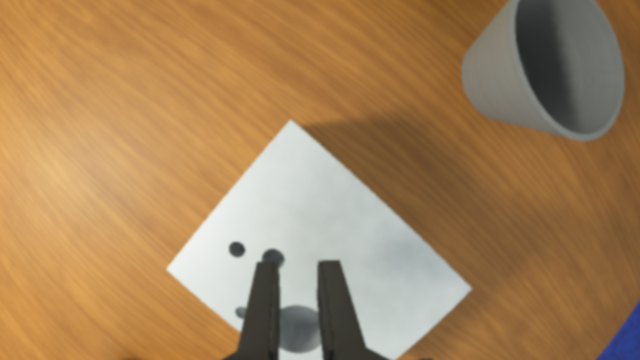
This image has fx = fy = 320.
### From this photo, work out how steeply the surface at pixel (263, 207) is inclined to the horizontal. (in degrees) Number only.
0

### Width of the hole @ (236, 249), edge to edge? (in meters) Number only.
0.008

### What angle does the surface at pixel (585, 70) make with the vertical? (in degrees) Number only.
9

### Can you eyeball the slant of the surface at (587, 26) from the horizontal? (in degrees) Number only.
81

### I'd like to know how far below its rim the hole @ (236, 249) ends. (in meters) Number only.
0.016

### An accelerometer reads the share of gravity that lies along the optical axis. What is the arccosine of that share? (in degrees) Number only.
7

